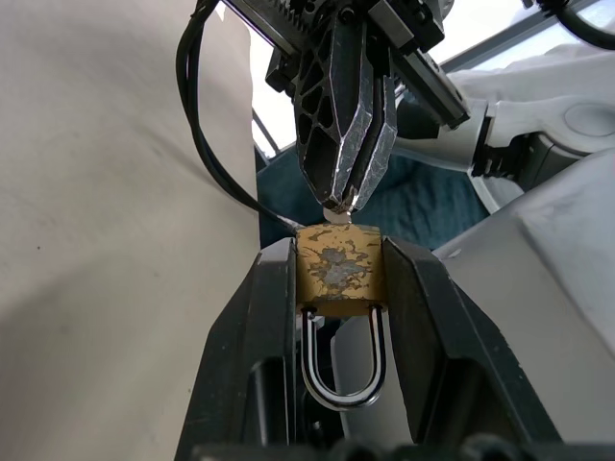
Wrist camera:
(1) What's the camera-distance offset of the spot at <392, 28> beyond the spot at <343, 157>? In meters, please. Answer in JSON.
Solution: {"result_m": 0.022}
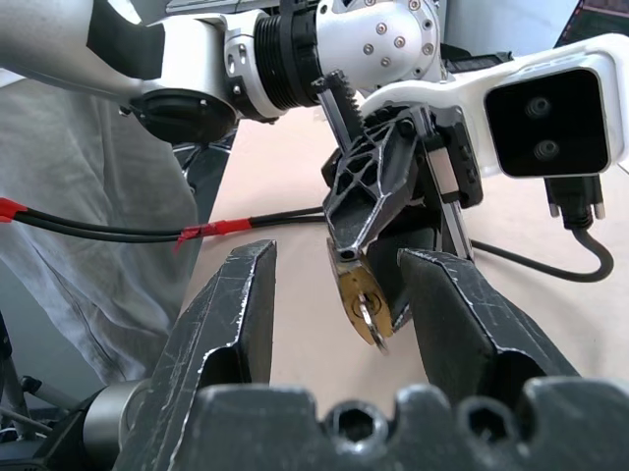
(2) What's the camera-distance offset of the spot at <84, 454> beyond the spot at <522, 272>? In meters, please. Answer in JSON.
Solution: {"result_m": 0.053}
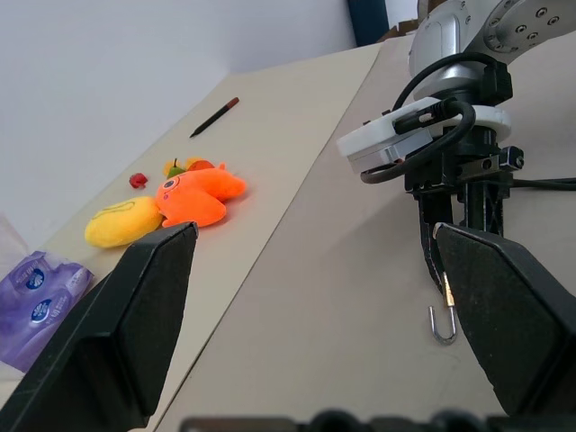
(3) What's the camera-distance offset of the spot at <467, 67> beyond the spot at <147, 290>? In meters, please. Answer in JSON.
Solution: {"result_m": 0.170}
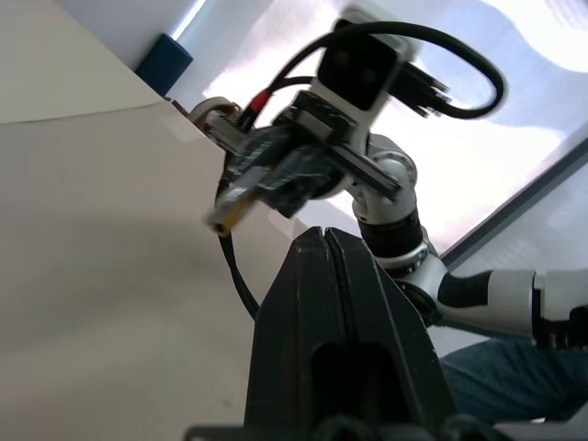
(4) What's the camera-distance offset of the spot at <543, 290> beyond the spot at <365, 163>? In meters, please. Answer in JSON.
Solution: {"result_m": 0.105}
